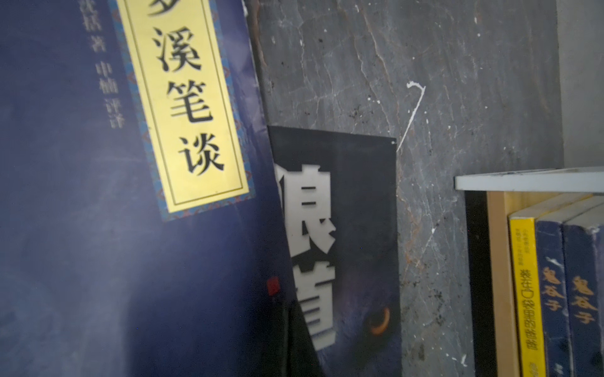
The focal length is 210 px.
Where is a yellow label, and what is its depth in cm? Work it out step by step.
Position in the image: (168, 29)
Edge pixels: (142, 106), (226, 86)
Span in the image = √((226 - 142)² + (106 - 86)²) = 86 px
True span ≈ 3.1 cm
Distance = focal length · true span / span in the image = 210 · 3.1 / 86 = 7.6 cm
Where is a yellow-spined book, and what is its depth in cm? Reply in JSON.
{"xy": [529, 293], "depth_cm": 16.1}
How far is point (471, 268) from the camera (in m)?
0.210
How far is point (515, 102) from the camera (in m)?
0.263
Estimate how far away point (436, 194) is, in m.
0.186
